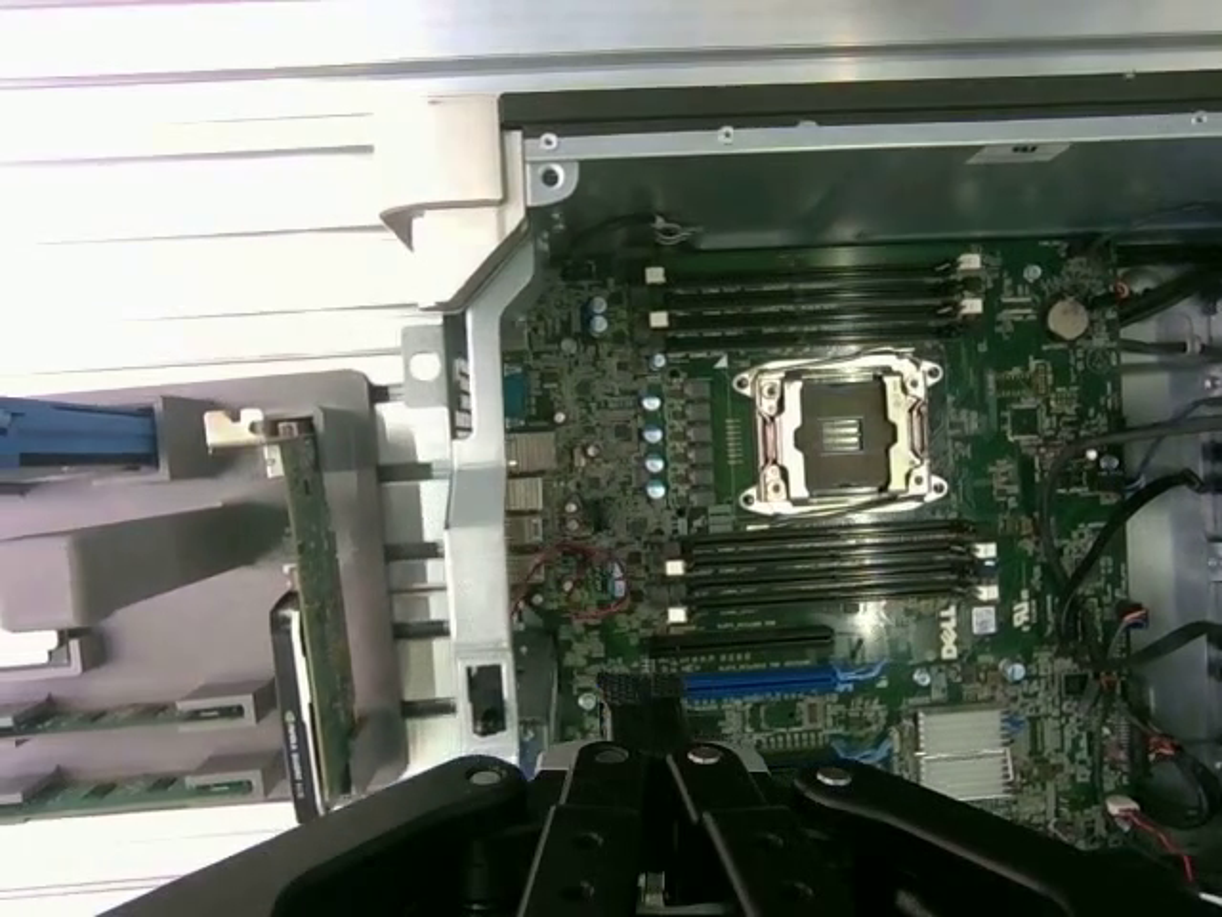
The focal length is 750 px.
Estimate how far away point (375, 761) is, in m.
0.359
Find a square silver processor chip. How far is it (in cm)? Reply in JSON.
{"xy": [842, 421], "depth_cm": 36.1}
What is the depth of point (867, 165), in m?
0.237
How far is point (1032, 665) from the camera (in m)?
0.369
